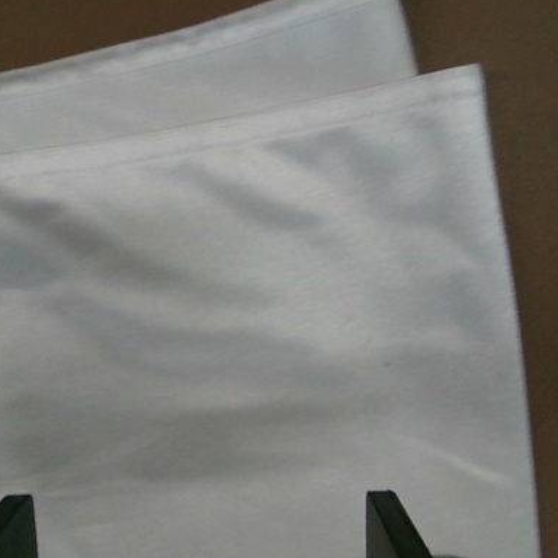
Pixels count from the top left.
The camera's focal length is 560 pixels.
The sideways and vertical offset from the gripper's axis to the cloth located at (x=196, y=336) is 0.01 meters to the left and 0.04 meters up.
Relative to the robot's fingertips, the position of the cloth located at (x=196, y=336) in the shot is higher.
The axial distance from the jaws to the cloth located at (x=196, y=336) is 0.07 meters.
